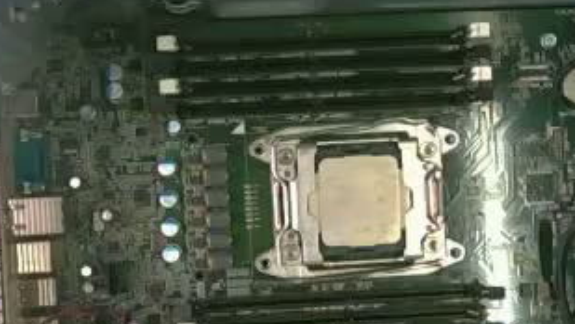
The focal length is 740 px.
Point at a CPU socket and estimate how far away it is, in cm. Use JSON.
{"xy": [358, 189], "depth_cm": 35.2}
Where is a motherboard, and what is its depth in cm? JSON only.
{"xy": [283, 220], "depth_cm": 35.4}
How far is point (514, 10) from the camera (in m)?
0.358
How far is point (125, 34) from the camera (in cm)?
35.1
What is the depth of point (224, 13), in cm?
35.1
